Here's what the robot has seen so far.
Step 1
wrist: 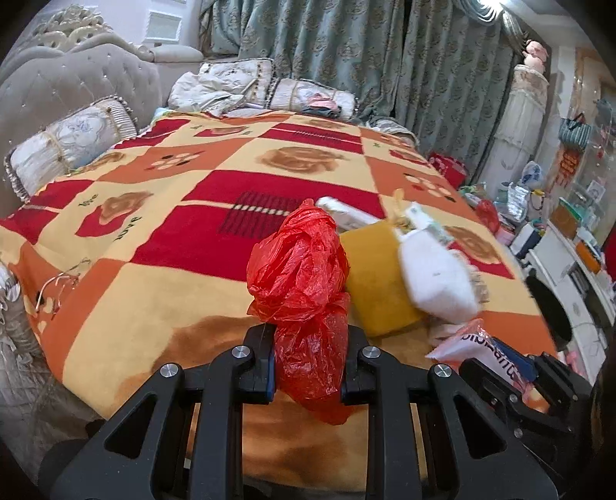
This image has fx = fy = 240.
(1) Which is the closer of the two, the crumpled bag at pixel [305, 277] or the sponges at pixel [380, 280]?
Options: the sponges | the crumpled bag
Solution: the crumpled bag
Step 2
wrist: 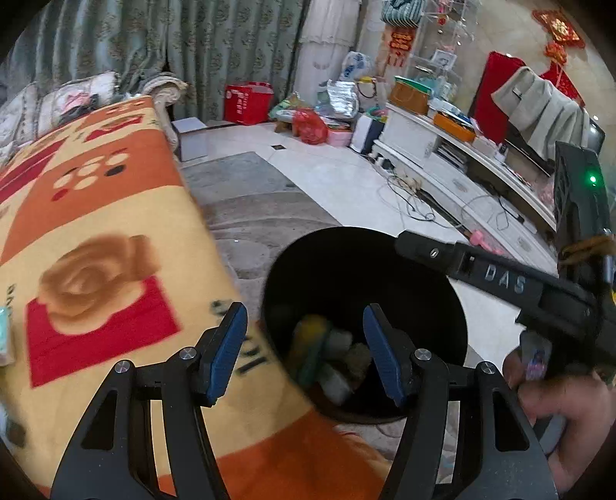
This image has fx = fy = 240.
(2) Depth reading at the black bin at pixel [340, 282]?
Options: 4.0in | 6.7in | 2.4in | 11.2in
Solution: 11.2in
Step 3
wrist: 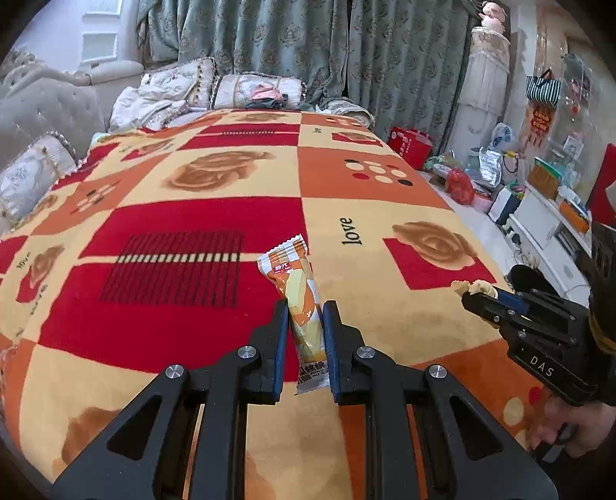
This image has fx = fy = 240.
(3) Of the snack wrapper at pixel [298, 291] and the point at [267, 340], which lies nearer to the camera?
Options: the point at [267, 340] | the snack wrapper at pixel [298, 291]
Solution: the point at [267, 340]
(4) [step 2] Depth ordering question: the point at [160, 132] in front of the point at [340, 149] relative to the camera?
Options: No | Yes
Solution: Yes
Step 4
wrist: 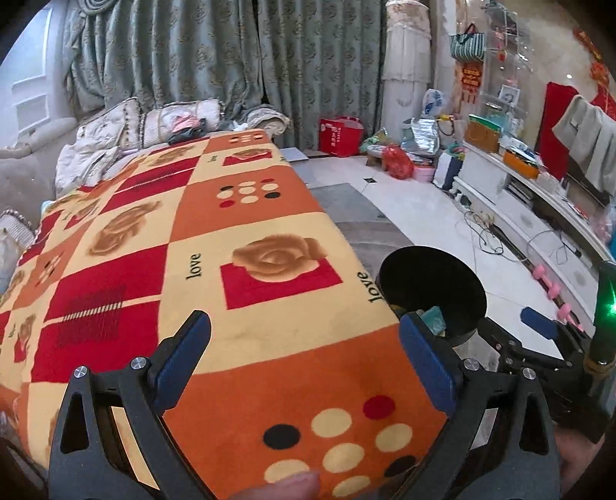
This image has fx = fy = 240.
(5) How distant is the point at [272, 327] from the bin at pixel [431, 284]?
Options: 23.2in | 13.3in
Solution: 13.3in
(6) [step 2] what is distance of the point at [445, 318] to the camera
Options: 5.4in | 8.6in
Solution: 8.6in
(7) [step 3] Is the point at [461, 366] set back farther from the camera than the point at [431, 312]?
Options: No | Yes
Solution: No
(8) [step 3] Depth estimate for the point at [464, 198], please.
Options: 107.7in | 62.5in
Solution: 62.5in
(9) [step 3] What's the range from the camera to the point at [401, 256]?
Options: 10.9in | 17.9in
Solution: 10.9in
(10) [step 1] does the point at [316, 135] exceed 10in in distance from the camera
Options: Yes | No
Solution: Yes
